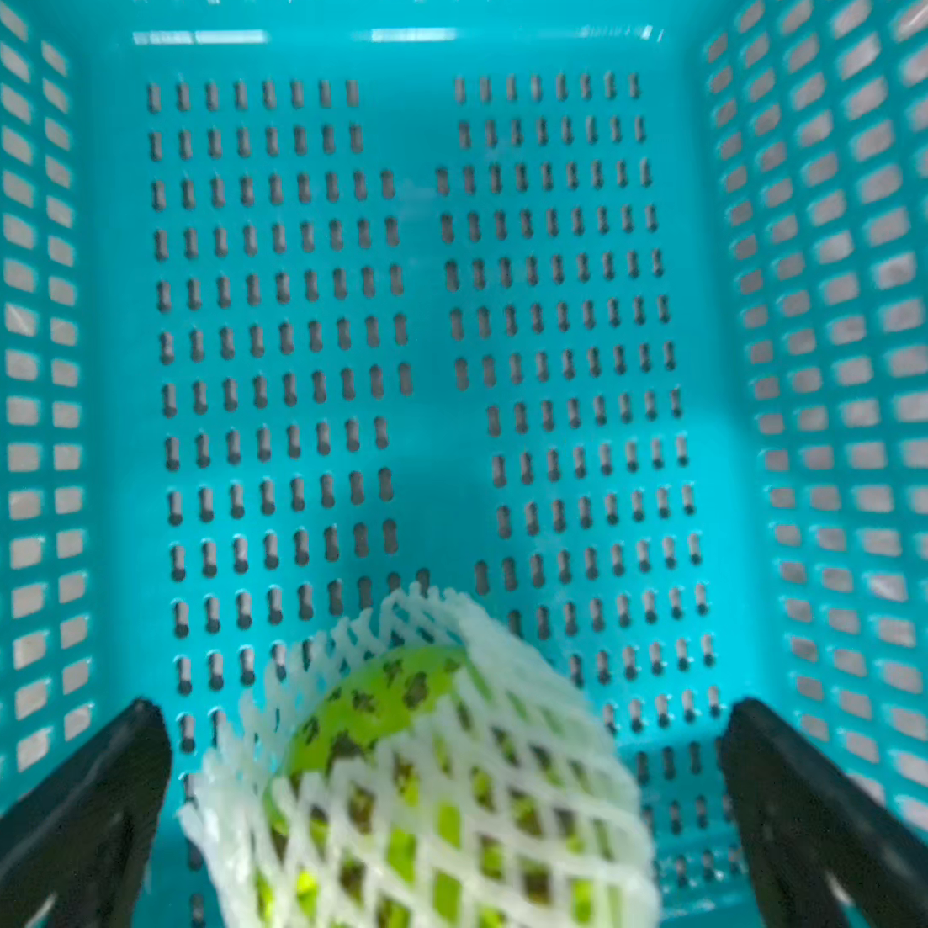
The fingertips would draw level with the blue basket seen at [296, 310] after a forward move of 11.0 cm.
The arm's lateral step to align the jaws with the blue basket seen at [296, 310] is 4.4 cm left.
